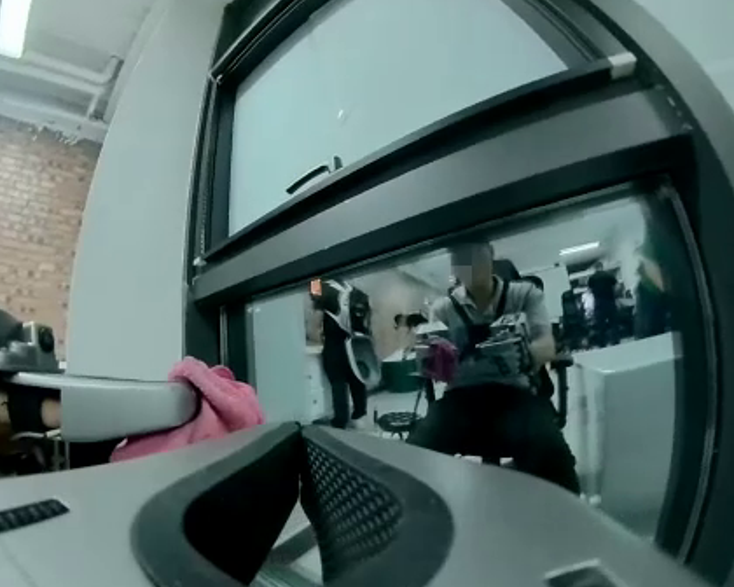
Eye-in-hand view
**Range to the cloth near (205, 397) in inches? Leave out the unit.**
4.7

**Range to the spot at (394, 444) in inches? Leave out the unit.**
3.6

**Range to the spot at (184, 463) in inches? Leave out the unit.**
2.2

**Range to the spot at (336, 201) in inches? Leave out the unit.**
14.8

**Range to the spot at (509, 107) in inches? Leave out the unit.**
10.2

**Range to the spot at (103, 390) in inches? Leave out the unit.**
3.2

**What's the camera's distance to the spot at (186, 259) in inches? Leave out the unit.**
20.4

